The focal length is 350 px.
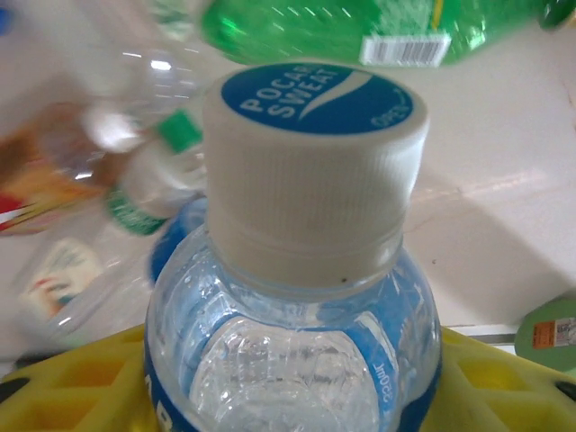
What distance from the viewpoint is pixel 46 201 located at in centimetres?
20.8

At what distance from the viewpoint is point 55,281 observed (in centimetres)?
22.7

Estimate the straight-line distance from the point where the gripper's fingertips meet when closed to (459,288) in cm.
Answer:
17.4

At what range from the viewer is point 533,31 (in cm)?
16.2

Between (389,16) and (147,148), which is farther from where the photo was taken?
(147,148)

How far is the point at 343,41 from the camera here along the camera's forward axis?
13.9 cm

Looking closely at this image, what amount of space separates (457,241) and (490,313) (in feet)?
0.19

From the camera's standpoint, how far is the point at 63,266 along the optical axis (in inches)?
8.69

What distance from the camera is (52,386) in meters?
0.07

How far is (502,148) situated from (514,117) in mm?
16

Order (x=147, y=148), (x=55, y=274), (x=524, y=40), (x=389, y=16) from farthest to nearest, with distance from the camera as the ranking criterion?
(x=55, y=274) → (x=147, y=148) → (x=524, y=40) → (x=389, y=16)

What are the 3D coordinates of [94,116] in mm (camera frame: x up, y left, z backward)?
(54, 105, -192)

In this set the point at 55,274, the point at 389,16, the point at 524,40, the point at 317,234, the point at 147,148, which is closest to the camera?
the point at 317,234

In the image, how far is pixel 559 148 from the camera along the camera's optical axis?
180mm

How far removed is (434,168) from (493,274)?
80 millimetres

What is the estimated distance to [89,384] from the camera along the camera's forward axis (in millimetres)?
68

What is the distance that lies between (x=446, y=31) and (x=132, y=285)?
0.940 ft

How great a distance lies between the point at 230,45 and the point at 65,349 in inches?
14.80

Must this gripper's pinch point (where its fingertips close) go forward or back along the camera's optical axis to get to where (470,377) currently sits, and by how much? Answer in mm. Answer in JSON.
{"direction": "back", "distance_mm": 26}

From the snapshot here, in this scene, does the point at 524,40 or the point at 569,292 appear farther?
the point at 569,292

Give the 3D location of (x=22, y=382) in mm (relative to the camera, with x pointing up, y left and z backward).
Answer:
(-30, 47, -62)

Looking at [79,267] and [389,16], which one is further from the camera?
[79,267]

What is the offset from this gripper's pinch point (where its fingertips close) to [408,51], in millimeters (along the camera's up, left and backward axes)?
(98, -47, -44)

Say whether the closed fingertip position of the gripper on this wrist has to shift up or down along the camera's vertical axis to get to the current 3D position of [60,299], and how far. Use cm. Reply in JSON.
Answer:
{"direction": "down", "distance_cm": 2.2}

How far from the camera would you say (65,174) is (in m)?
0.20

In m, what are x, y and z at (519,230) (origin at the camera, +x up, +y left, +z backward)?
(-0.009, -0.135, -0.203)

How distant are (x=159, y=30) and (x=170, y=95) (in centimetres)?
3.7
